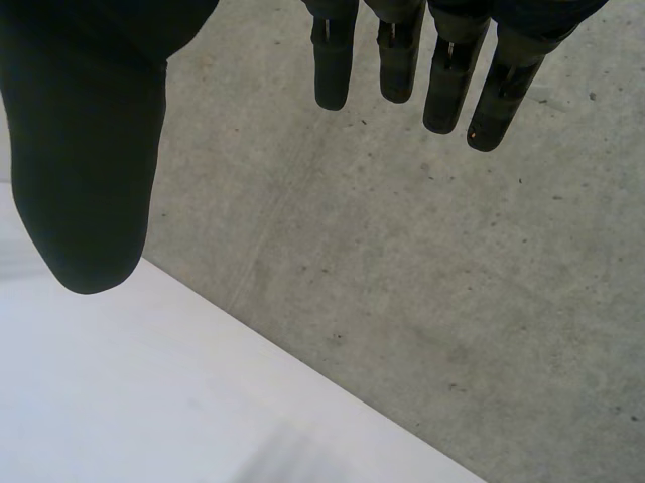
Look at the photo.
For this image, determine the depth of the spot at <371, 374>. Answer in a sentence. The spot at <371, 374> lies at roughly 685 mm from the camera.
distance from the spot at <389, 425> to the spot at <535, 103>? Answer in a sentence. Taking depth into account, the spot at <389, 425> and the spot at <535, 103> are 559 mm apart.
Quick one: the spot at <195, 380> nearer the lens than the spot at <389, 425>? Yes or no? yes
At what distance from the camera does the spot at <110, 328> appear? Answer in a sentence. In this image, the depth of the spot at <110, 328> is roughly 556 mm.
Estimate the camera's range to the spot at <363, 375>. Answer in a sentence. Relative to the camera, the spot at <363, 375> sits at a depth of 689 mm.
